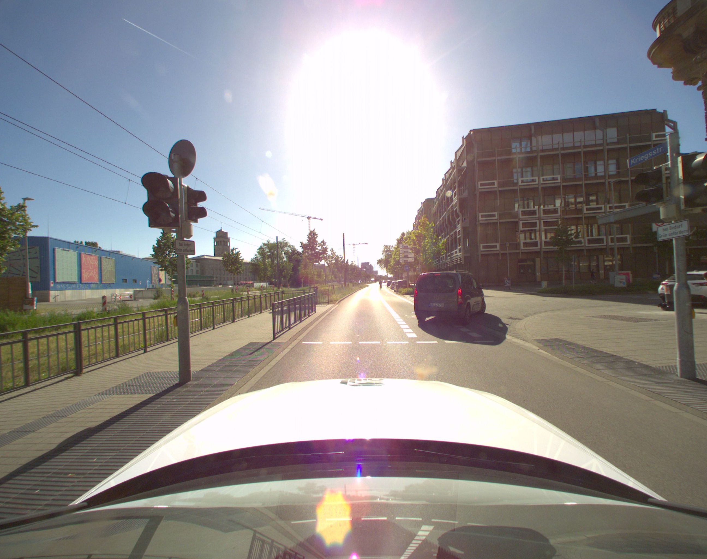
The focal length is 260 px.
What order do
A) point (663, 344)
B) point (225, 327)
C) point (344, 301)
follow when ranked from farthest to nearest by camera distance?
point (344, 301)
point (225, 327)
point (663, 344)

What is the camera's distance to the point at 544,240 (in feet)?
109

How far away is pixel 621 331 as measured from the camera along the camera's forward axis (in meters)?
6.71

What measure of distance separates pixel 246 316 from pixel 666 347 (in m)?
13.0

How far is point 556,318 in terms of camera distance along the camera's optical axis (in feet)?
30.1

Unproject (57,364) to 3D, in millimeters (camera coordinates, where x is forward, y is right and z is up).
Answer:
(4576, -5210, -1475)

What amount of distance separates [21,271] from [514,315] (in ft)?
171

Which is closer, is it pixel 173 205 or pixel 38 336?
pixel 173 205

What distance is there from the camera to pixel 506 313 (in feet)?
35.9

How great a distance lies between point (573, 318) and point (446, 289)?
4557mm

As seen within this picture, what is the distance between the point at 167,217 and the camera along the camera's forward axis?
393 cm

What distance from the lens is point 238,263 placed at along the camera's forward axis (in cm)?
3005

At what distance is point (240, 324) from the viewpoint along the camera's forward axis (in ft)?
31.1

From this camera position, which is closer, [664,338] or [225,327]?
[664,338]

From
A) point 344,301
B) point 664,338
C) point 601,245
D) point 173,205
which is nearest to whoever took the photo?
point 173,205

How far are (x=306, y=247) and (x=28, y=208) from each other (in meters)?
13.0

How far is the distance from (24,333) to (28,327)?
243 mm

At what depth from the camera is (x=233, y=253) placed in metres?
30.3

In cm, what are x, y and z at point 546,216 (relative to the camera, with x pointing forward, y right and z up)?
(3335, 2365, 764)

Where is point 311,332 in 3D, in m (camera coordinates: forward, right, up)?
(7.83, -1.38, -1.58)

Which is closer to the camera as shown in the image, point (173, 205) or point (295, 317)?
point (173, 205)

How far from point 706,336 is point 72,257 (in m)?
57.6

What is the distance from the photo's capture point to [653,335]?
19.9ft
